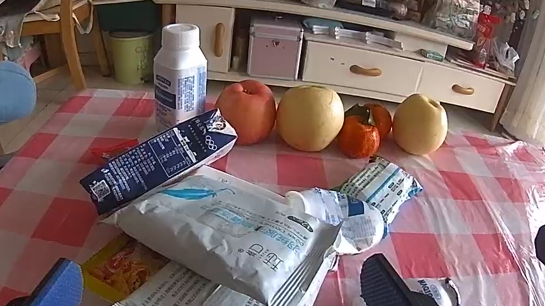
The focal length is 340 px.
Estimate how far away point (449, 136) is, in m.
0.466
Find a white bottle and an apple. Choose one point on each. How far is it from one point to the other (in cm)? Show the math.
White bottle: at (180, 63), depth ≈ 34.5 cm
Apple: at (244, 103), depth ≈ 37.9 cm
Offset in the image plane ≈ 7.8 cm
Depth offset = 37.9 - 34.5 = 3.4 cm
Straight-line distance = √(offset in the image plane² + depth offset²) = √(7.8² + 3.4²) = 8.5 cm
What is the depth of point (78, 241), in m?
0.278
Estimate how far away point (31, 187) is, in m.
0.328
